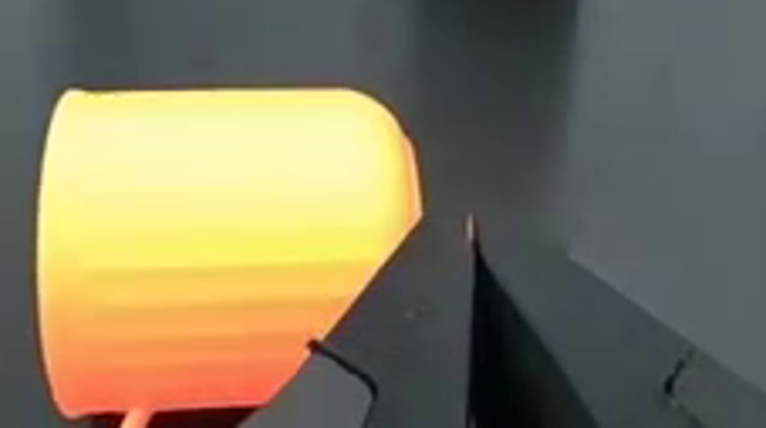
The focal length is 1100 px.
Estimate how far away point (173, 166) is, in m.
0.263
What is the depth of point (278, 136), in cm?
27.1
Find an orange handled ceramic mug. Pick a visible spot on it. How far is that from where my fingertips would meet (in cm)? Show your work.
Where the fingertips would meet: at (456, 258), depth ≈ 10.9 cm
Orange handled ceramic mug: at (227, 200), depth ≈ 26.0 cm
Forward = object depth - fingertip depth = 26.0 - 10.9 = 15.1 cm
Right of the fingertips ≈ -4.0 cm
Down from the fingertips ≈ 1.2 cm
Distance = √(forward² + right² + down²) = √(15.1² + (-4.0)² + 1.2²) = 15.7 cm
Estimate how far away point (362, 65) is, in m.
0.419
